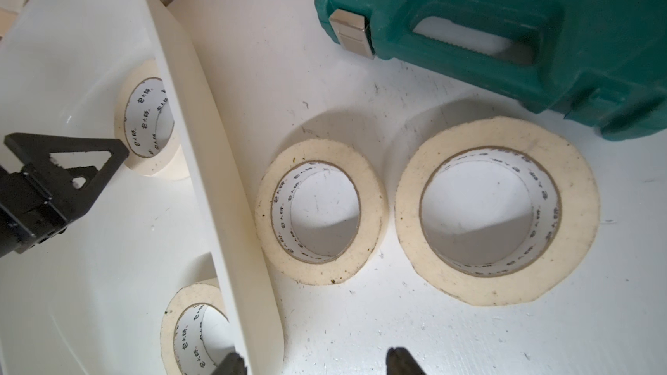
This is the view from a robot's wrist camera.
Toward the teal tool case at 601,73, the roll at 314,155 must move in the image in this vertical direction: up.
The correct sideways move for the gripper to avoid the teal tool case at 601,73 is to the left.
Since the teal tool case at 601,73 won't move, the roll must go to the right in the image to meet it.
